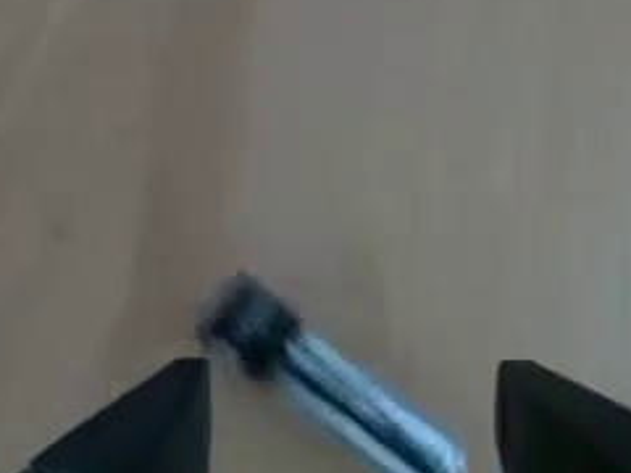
The estimated depth of the spot at pixel (521, 395) from the camera is 4 inches.
The picture puts the spot at pixel (569, 311) at a depth of 6 inches.
In camera coordinates, the spot at pixel (327, 229) has a depth of 6 inches.
In this image, the depth of the spot at pixel (67, 250) is roughly 6 inches.
